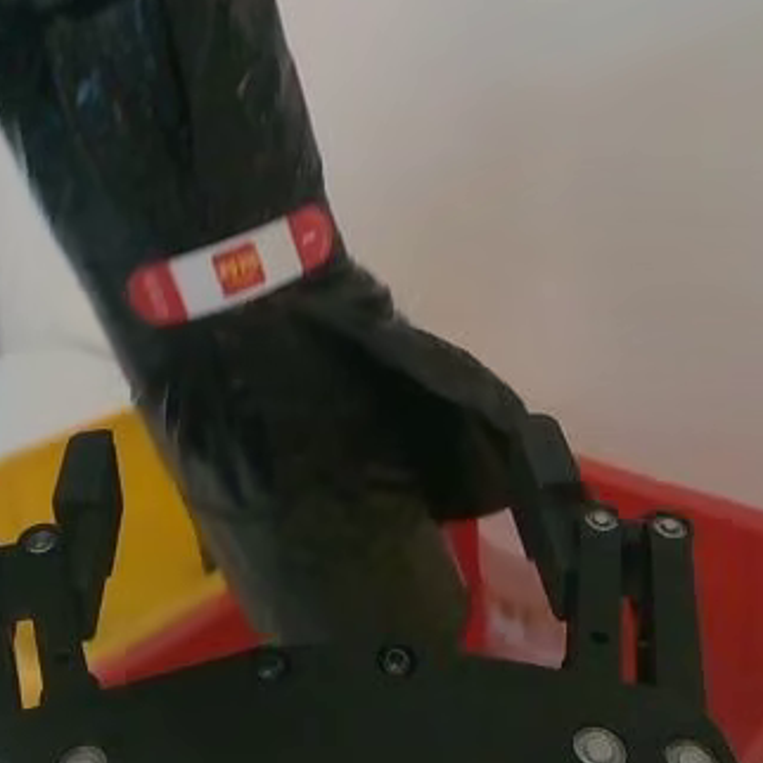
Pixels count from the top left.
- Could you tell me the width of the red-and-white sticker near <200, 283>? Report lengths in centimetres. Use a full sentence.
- For the red-and-white sticker near <200, 283>, the width is 1.2 centimetres.
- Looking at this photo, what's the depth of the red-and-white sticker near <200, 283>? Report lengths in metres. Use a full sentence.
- Along the camera's viewing axis, the red-and-white sticker near <200, 283> is 0.158 metres out.
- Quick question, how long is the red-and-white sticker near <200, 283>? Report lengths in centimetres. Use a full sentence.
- Measured along its longest side, the red-and-white sticker near <200, 283> is about 3.7 centimetres.
